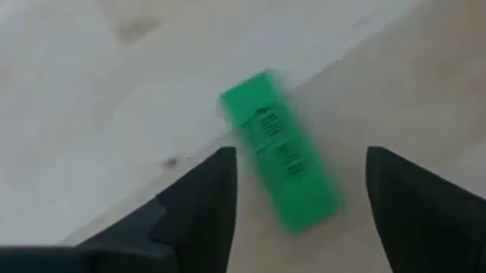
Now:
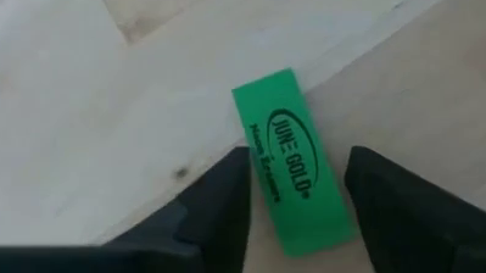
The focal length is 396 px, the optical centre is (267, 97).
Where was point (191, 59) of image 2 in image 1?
[183, 59]
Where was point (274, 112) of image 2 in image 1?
[260, 109]
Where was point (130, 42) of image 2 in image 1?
[127, 42]
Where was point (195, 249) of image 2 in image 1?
on the gripper
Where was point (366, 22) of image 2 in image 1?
[340, 32]
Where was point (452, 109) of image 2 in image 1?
[413, 110]
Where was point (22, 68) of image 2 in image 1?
[21, 64]
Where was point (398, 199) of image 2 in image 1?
on the gripper
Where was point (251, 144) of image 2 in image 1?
[239, 139]
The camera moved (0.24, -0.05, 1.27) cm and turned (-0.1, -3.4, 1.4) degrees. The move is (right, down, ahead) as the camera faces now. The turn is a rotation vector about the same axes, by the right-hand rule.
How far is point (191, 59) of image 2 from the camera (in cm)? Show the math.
In image 1: (183, 59)
Lens distortion: small
Without the rotation = (183, 59) rotated by (0.1, 3.4, -1.4) degrees = (206, 60)
Shift in x = 206 − 191 = 15 px
Pixels from centre = 206 − 267 = -61 px
Depth = (focal length × move right − pixels from centre × move ahead) / shift = (396 × 0.24 − (-61) × 1.27) / 15 = (95.04 − (-77.47)) / 15 = 172.51 / 15 = 11.5 cm
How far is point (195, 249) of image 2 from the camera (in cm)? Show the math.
In image 1: it moves with the camera, so can't triangulate
Depth ≈ 5.7 cm
